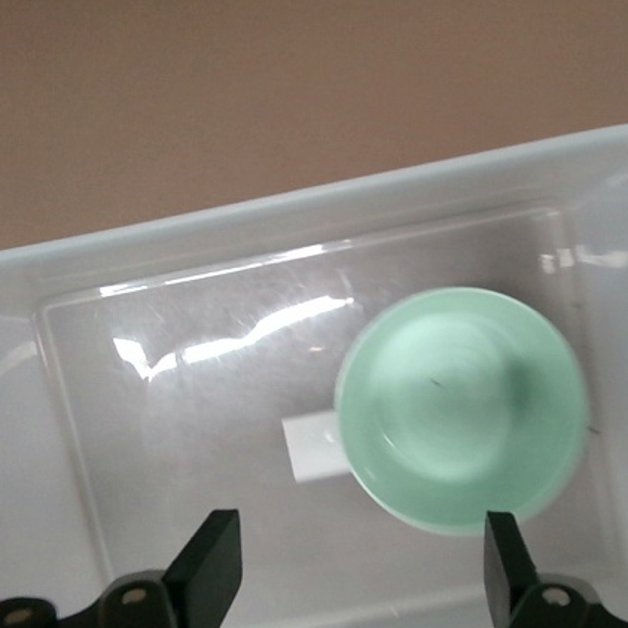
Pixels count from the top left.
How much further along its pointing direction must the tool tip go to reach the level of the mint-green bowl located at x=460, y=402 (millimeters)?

165

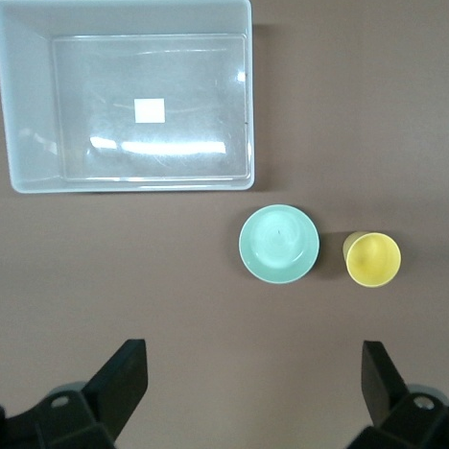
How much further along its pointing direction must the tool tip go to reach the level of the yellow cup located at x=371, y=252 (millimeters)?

397

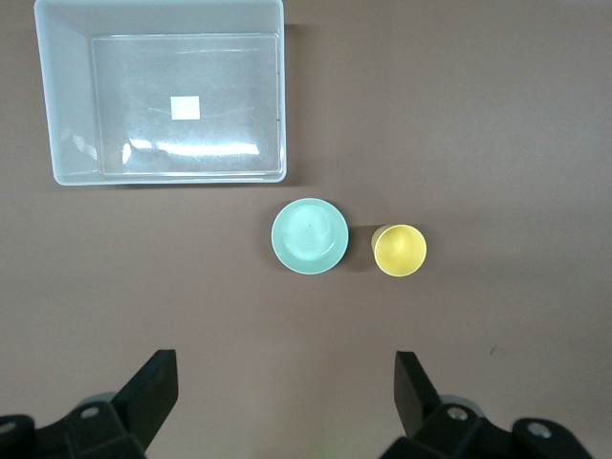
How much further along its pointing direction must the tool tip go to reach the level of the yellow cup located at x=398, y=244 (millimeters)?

421

